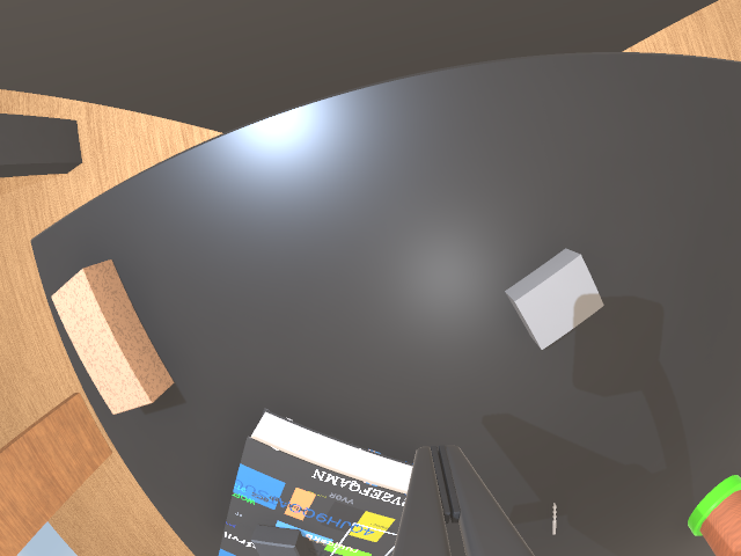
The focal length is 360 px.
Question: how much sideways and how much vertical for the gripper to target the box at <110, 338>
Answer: 19.7 centimetres to the left, 1.2 centimetres up.

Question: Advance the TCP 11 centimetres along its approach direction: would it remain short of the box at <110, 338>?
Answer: No.

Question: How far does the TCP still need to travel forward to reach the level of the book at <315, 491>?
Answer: 5.5 centimetres.

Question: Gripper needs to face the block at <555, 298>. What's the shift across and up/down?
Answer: 7.0 centimetres to the right, 4.4 centimetres up.

